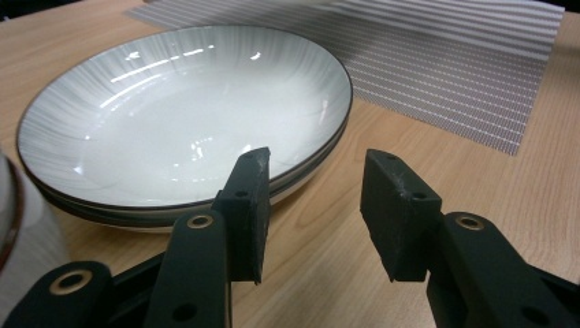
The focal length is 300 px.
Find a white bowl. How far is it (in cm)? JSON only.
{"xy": [140, 126], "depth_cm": 19.0}
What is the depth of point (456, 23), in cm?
32.3
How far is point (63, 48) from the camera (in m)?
0.309
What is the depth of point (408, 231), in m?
0.074
